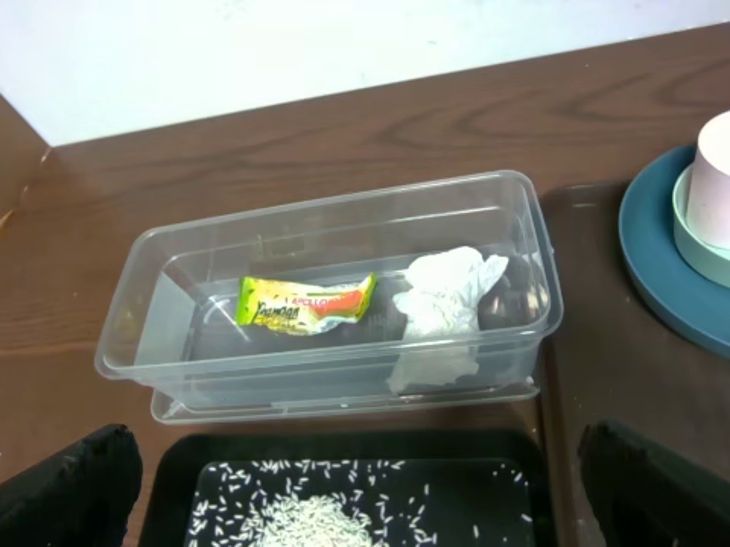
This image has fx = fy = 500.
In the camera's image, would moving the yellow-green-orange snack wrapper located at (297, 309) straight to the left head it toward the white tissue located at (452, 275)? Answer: No
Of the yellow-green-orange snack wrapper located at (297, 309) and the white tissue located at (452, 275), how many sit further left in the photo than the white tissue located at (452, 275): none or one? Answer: One
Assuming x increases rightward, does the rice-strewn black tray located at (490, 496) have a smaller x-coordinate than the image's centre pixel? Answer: No
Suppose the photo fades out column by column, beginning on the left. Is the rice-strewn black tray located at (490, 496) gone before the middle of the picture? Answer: No
